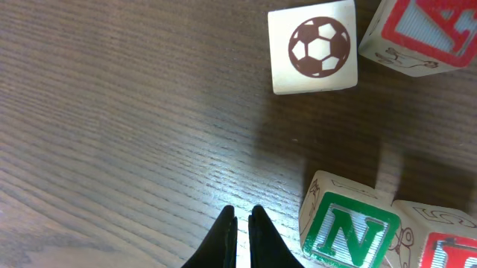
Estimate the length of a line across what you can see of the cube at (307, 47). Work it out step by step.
Actual size ≈ 2.9 cm
Endpoints: (270, 50), (355, 44)
Apparent size = √((355 − 270)² + (50 − 44)²) = 85 px
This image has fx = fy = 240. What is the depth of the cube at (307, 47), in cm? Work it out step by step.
Distance from the camera = focal length × actual size ÷ apparent size = 240 × 2.9 ÷ 85 = 8.2 cm
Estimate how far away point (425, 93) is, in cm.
10.7
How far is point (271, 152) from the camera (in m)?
0.125
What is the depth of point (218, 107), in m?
0.127
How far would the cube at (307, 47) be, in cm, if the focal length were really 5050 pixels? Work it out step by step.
Distance from the camera = focal length × actual size ÷ apparent size = 5050 × 2.9 ÷ 85 = 172.3 cm
